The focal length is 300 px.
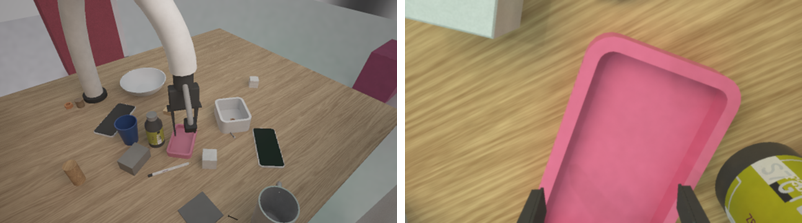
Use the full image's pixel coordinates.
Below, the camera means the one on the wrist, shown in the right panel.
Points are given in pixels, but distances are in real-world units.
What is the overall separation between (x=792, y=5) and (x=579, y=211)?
6.07 inches

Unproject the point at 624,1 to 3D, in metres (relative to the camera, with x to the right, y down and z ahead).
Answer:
(0.010, -0.051, 0.140)

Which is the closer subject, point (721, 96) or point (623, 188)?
point (721, 96)

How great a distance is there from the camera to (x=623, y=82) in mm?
151

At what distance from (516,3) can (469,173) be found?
0.10 m

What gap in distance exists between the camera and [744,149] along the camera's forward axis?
0.17 metres

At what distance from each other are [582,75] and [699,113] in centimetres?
6.6

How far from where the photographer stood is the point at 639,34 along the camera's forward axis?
0.478 feet

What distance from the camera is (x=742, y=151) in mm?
168

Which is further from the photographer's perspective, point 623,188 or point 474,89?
point 623,188

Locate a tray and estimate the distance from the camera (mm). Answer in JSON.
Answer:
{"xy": [634, 134], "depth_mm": 161}

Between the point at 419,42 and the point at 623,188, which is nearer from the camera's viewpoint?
the point at 419,42

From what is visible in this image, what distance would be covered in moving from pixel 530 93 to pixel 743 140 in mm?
119

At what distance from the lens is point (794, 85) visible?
0.16 metres

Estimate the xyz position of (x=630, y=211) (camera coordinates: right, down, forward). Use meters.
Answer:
(0.016, 0.060, 0.180)

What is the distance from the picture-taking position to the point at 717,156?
0.17 m

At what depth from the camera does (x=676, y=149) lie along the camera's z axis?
166mm

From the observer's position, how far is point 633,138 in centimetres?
16.2
